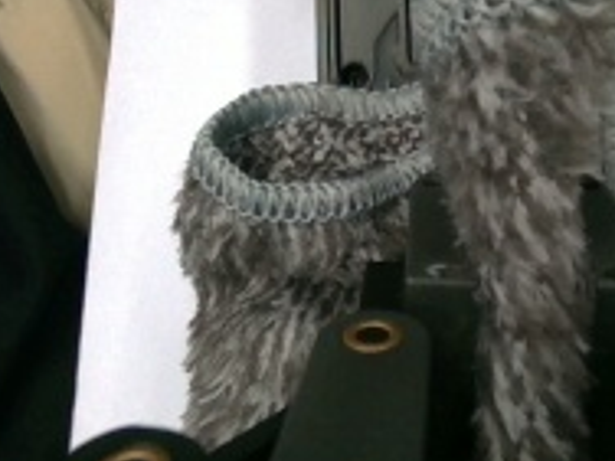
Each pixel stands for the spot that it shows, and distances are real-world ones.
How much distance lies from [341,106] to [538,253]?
0.035 metres

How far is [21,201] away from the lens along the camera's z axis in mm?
248

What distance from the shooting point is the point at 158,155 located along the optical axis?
0.160m

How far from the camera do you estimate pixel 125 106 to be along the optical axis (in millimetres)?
165

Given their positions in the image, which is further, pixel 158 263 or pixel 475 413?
pixel 158 263

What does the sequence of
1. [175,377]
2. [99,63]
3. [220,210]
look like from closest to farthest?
[220,210]
[175,377]
[99,63]

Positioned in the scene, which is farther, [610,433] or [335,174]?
[335,174]

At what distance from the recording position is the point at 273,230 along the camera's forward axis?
9.5cm

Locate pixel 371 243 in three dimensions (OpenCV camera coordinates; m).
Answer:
(0.009, 0.002, 0.095)

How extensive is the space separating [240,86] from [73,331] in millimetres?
120

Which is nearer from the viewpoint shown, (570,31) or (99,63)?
(570,31)

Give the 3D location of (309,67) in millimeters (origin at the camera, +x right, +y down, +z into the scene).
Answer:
(1, -37, 158)

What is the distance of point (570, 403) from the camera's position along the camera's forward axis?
7.3 cm

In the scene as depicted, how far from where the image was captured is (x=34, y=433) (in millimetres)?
239

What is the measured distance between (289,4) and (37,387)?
147mm

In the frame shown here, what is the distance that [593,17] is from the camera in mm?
87

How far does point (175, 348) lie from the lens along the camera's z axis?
0.148 m

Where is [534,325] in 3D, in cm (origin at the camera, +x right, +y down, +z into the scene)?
(2.4, 1.0, 7.3)

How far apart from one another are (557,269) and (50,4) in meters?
0.262

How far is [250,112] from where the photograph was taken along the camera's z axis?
9.7cm

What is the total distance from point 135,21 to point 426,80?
0.101m

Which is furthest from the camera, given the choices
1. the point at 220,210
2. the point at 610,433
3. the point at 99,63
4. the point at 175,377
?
the point at 99,63

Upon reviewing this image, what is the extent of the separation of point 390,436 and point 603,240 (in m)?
0.036
